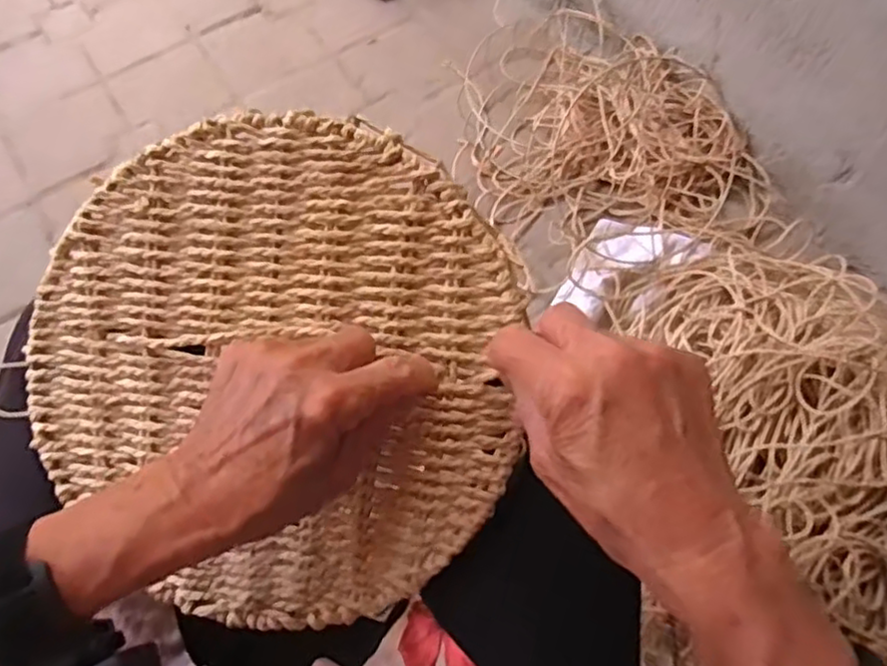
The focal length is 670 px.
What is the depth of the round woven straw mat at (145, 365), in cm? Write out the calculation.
Opposite edges: (274, 112), (274, 629)
Physical size: about 29.0 cm
Size in pixels = 629 - 112 = 517 px
Depth = focal length * physical size / size in pixels = 670 * 29.0 / 517 = 37.6 cm
